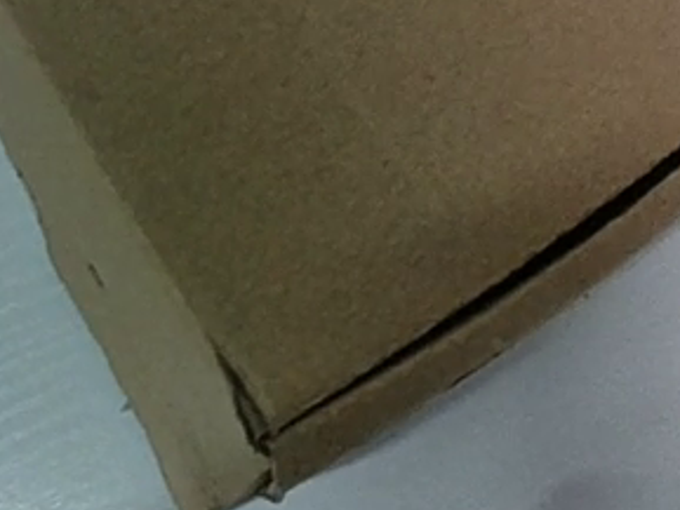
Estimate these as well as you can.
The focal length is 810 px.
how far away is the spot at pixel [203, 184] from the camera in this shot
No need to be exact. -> ~95 millimetres
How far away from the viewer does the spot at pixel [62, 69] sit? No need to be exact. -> ~98 millimetres
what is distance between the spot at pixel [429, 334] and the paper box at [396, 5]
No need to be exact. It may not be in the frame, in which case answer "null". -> ~45 millimetres
